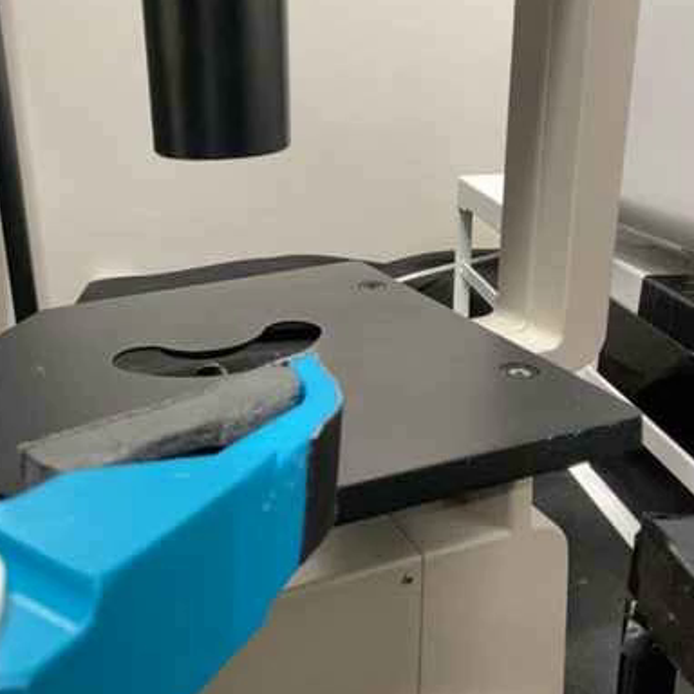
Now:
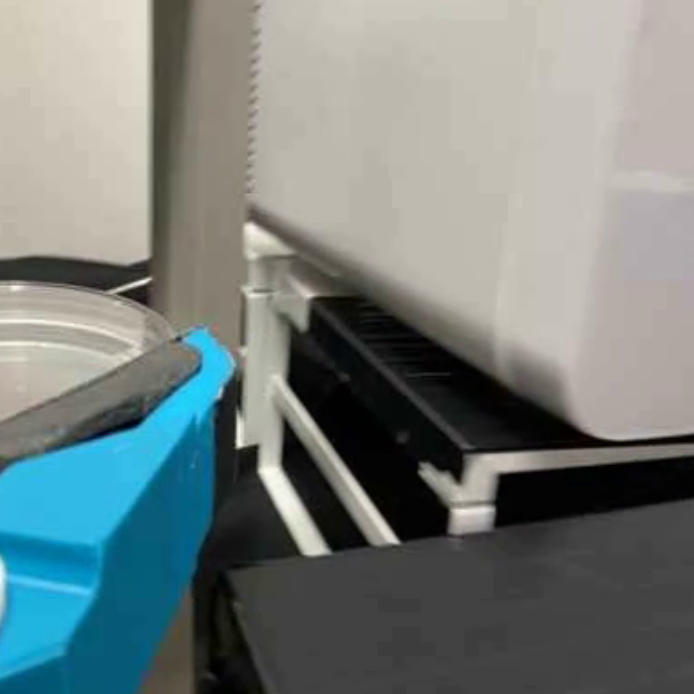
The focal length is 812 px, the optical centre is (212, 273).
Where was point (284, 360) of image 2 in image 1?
[600, 351]
